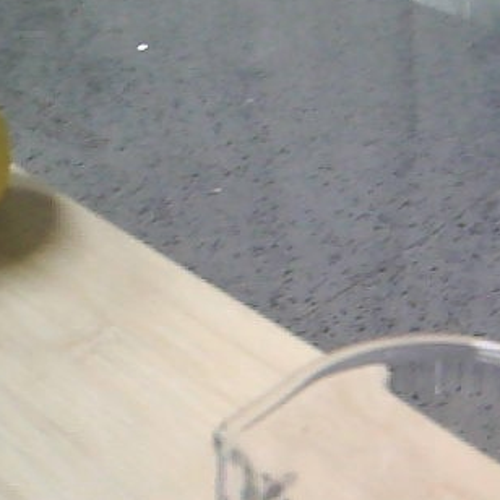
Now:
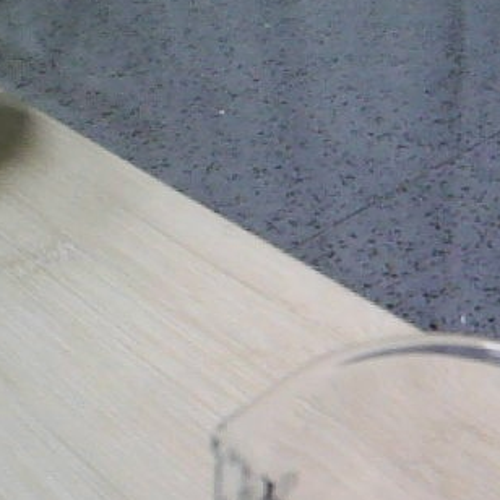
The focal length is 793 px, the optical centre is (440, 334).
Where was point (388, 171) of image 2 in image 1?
[369, 251]
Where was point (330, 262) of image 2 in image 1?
[326, 337]
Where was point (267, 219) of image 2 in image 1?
[269, 297]
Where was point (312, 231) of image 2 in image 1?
[309, 307]
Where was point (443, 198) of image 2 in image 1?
[416, 278]
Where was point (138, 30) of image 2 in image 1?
[131, 101]
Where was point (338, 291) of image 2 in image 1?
hidden
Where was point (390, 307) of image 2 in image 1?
hidden
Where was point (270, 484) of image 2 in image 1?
moved
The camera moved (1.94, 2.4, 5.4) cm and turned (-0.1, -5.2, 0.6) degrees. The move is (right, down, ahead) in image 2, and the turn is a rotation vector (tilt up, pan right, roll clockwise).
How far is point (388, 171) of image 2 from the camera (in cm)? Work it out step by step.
Same point in image 1: (369, 251)
Lens distortion: small
Corrected for the turn = (369, 251) rotated by (0.1, 5.2, -0.6) degrees = (440, 250)
Shift in y = 250 - 171 = 79 px
Pixels from centre = 250 - 334 = -84 px
Depth = (focal length * move down - pixels from centre * move ahead) / shift = (793 * 2.4 - (-84) * 5.4) / 79 = (1903.2 - (-453.6)) / 79 = 2356.8 / 79 = 29.8 cm
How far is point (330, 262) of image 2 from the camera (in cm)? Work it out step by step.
Same point in image 1: (326, 337)
Lens distortion: small
Corrected for the turn = (326, 337) rotated by (0.1, 5.2, -0.6) degrees = (399, 336)
Shift in y = 336 - 262 = 74 px
Pixels from centre = 336 - 334 = 2 px
Depth = (focal length * move down - pixels from centre * move ahead) / shift = (793 * 2.4 - 2 * 5.4) / 74 = (1903.2 - 10.8) / 74 = 1892.4 / 74 = 25.6 cm
